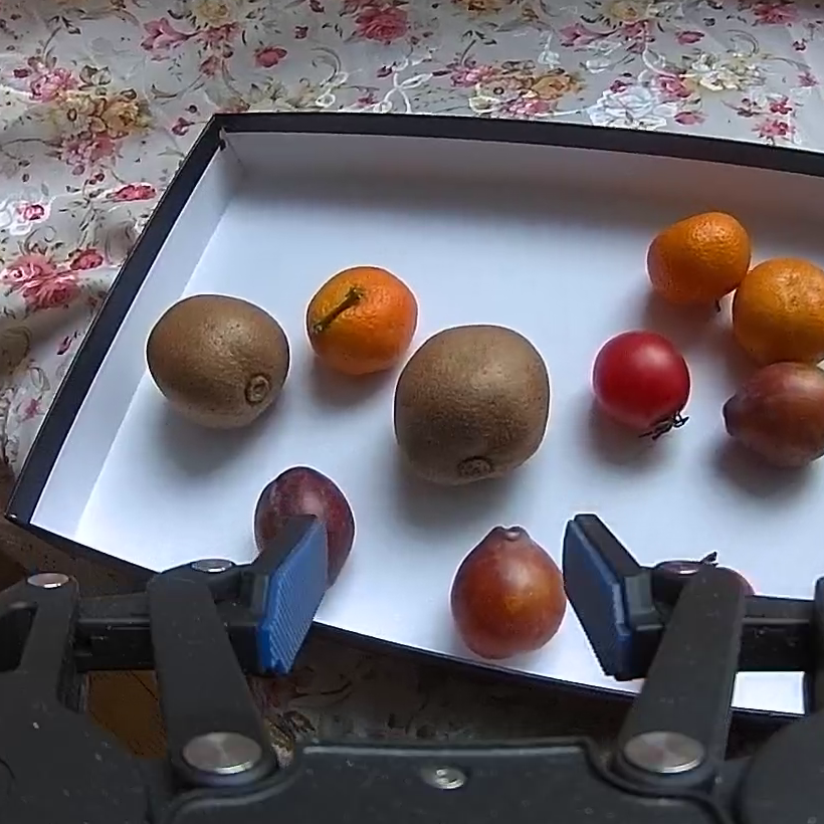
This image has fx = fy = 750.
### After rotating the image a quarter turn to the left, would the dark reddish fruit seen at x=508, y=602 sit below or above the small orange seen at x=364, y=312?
Above

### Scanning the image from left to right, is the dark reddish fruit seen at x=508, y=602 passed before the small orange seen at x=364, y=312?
No

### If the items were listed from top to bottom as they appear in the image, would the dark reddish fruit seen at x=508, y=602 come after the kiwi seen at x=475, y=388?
Yes

